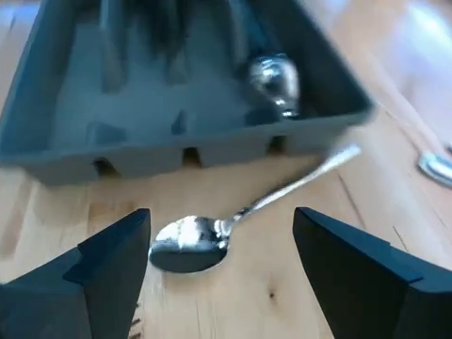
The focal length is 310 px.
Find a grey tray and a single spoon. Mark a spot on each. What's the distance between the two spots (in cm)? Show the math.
Grey tray: at (65, 154), depth: about 17.9 cm
Single spoon: at (206, 239), depth: about 17.9 cm
Difference in the image plane: about 9.7 cm
Depth difference = 17.9 - 17.9 = 0.0 cm
Distance = sqrt(difference in the image plane^2 + depth difference^2) = sqrt(9.7^2 + 0.0^2) = 9.7 cm
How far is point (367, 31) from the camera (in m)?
0.330
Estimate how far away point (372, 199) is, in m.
0.205
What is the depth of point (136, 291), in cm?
8.7
